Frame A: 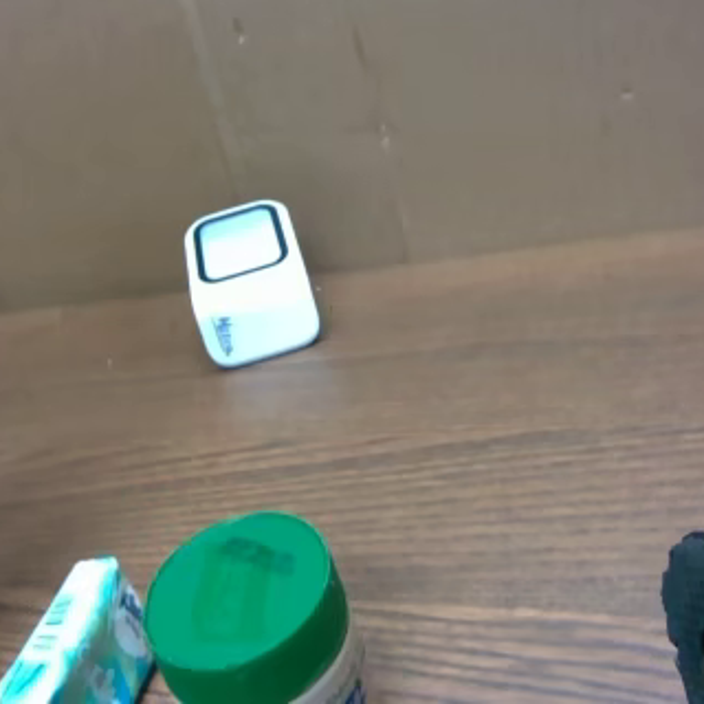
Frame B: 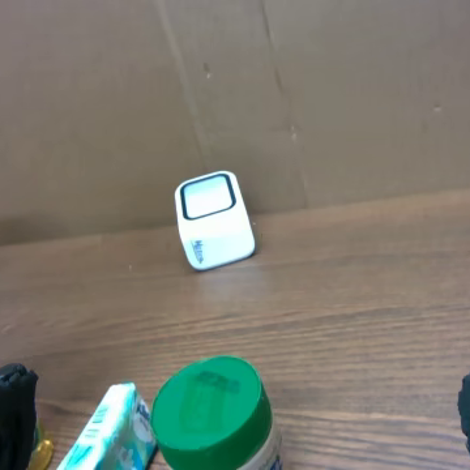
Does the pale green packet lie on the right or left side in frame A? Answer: left
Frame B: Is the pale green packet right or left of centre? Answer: left
